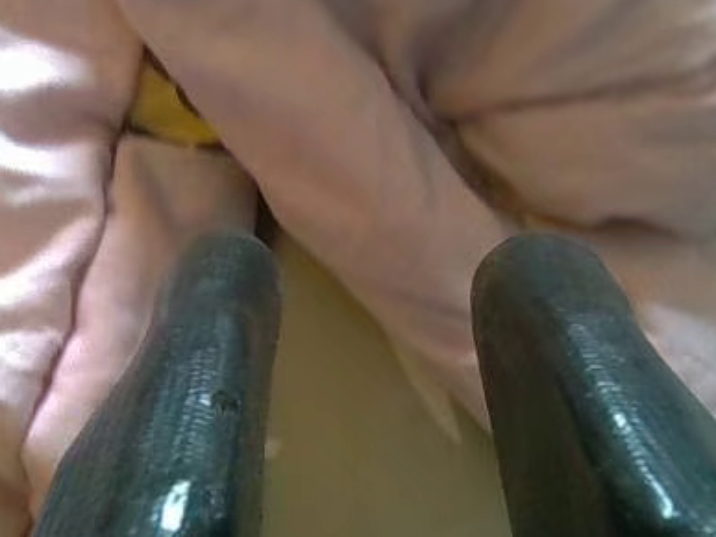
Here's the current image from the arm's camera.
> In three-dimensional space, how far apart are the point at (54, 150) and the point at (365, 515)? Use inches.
Looks like 5.0 in.
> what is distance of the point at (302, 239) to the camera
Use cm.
Approximately 19.2 cm.
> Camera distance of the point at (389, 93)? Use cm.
Looks like 18.4 cm.
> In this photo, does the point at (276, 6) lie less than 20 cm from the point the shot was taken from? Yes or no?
yes
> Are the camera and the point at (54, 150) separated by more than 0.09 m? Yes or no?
yes
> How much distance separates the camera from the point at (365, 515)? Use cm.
Its depth is about 20.4 cm.
